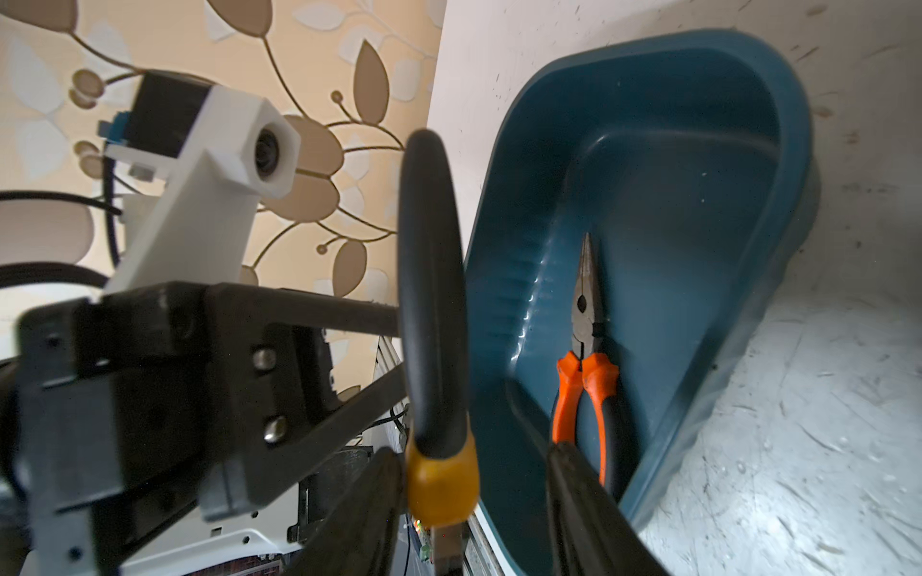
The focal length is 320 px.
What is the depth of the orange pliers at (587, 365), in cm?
19.9
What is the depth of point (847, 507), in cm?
11.7
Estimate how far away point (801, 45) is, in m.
0.132
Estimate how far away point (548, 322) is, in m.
0.243
